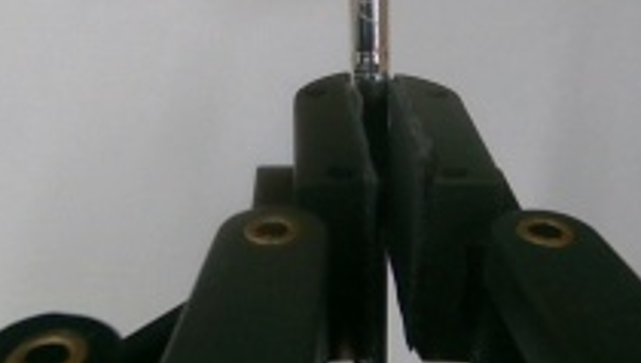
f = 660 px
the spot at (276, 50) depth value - 30.6 cm.
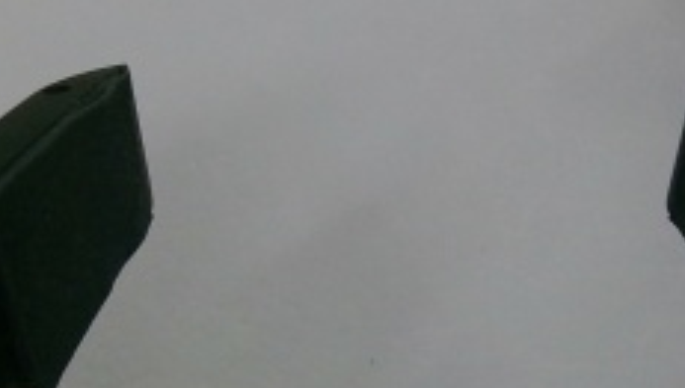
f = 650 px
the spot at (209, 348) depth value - 21.2 cm.
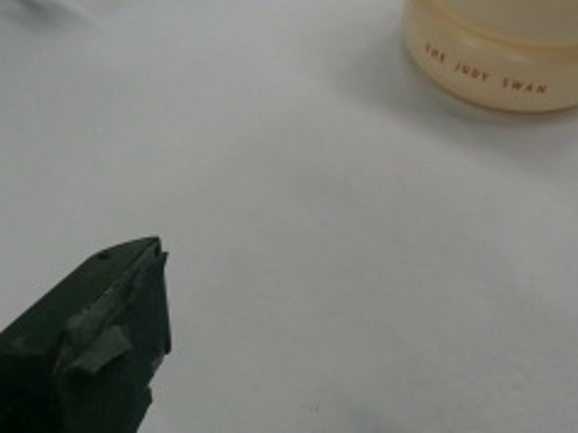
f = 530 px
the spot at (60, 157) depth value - 22.4 cm.
